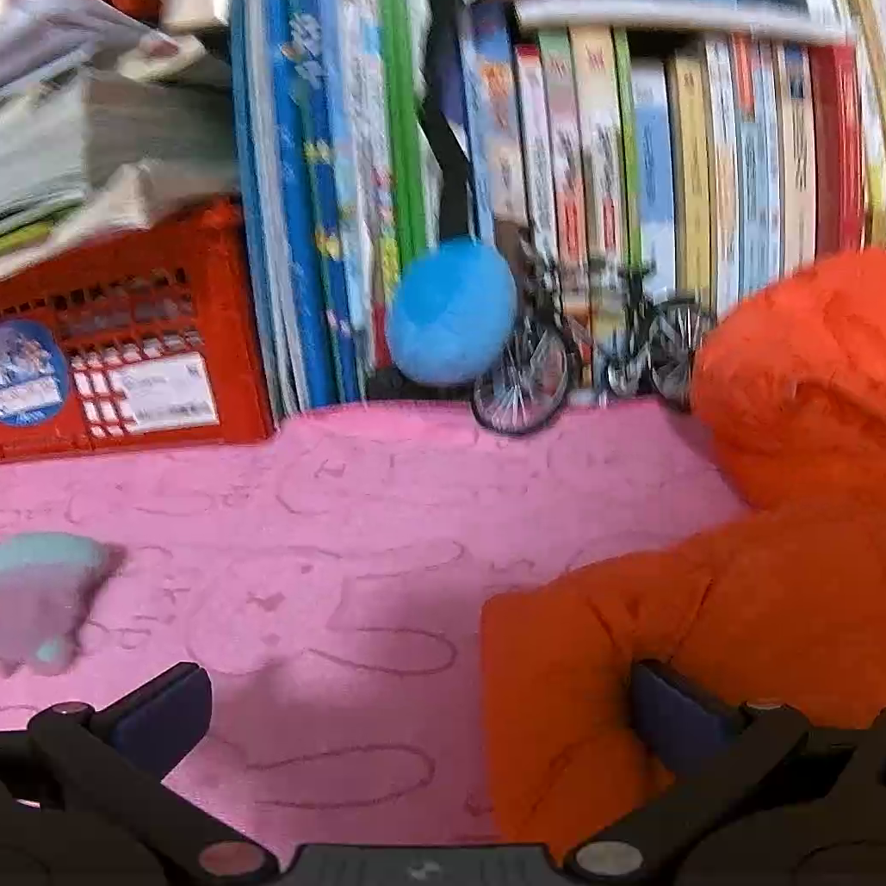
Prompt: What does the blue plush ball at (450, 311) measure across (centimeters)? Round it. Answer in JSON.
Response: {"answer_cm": 6}

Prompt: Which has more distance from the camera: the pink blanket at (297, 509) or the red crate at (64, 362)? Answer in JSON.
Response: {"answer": "red crate"}

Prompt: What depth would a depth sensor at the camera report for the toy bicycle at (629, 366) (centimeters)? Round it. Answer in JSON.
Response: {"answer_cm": 34}

